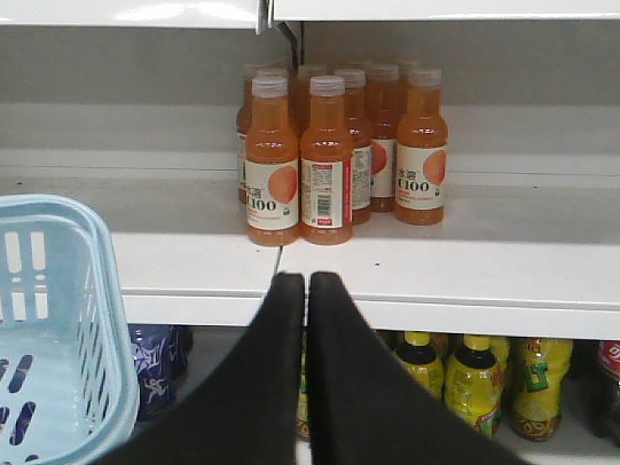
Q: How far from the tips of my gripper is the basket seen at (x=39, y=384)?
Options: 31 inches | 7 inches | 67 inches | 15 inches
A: 15 inches
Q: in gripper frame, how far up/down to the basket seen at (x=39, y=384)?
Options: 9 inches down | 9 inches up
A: 9 inches down
